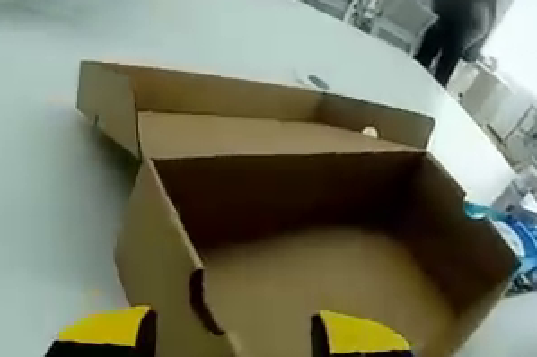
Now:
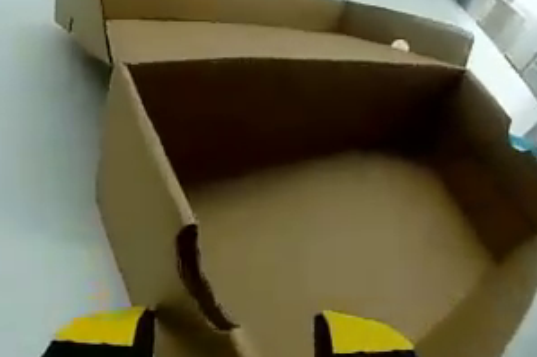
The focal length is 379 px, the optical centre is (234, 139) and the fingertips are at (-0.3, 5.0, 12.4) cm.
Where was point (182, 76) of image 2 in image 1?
[192, 168]
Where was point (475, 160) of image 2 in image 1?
[435, 228]
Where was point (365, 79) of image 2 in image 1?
[340, 166]
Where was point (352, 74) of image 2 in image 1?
[329, 162]
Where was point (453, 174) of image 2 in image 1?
[416, 241]
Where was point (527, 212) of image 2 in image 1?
[483, 270]
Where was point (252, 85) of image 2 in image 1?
[242, 173]
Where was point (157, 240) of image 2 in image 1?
[171, 284]
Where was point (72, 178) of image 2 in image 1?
[92, 242]
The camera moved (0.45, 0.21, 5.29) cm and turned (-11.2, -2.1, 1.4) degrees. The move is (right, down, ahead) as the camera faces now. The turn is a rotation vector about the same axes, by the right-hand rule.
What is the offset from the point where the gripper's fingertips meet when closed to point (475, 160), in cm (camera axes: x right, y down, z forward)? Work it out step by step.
In image 1: (435, 228)
Lens distortion: too large to triangulate
Estimated depth ≈ 28.1 cm
Right of the camera ≈ 20.8 cm
Down from the camera ≈ 1.8 cm
Offset = (right, down, depth) - fingertips = (20.8, 1.8, 28.1) - (-0.3, 5.0, 12.4) = (21.1, -3.2, 15.7) cm
Between the fingers? no
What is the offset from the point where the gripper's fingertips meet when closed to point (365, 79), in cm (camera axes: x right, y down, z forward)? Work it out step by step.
In image 1: (340, 166)
Lens distortion: too large to triangulate
Estimated depth ≈ 22.4 cm
Right of the camera ≈ 8.1 cm
Down from the camera ≈ -3.7 cm
Offset = (right, down, depth) - fingertips = (8.1, -3.7, 22.4) - (-0.3, 5.0, 12.4) = (8.4, -8.7, 10.0) cm
Between the fingers? no
